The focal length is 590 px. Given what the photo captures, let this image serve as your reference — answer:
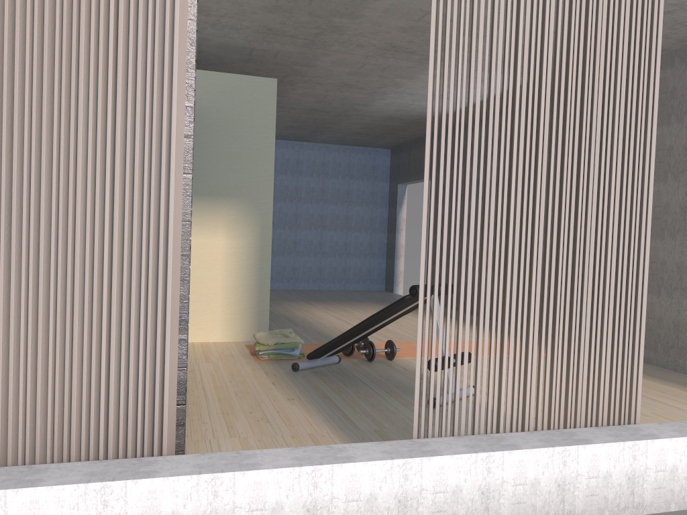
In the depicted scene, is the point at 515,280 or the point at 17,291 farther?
the point at 515,280

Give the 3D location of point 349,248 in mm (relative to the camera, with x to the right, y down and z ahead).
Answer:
(123, -174, 11459)

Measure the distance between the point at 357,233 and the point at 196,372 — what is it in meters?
7.37

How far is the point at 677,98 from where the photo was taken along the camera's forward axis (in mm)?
5115

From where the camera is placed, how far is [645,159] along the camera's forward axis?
2.63 metres

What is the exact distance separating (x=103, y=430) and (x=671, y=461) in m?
2.23

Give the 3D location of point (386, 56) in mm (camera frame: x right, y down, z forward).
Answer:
(406, -1913, 5664)

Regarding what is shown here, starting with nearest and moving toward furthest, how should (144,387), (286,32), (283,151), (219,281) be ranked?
(144,387), (286,32), (219,281), (283,151)

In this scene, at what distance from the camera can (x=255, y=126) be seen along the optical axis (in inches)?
221

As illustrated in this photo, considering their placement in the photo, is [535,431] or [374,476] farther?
[535,431]

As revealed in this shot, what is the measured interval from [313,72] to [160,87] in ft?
14.7

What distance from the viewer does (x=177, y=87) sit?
6.68 ft

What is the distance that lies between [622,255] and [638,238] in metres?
0.12

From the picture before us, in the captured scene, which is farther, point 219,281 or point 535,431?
point 219,281

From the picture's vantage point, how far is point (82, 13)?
1.94 metres

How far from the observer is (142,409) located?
2057 millimetres

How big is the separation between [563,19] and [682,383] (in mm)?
3391

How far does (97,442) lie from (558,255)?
1932mm

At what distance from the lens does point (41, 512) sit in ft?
5.84

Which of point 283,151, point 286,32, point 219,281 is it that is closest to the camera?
point 286,32

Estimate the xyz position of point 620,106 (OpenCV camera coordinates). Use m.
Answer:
(1.20, -0.65, 2.57)

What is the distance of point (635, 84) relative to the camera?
258cm

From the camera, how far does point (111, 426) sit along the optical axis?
79.6 inches
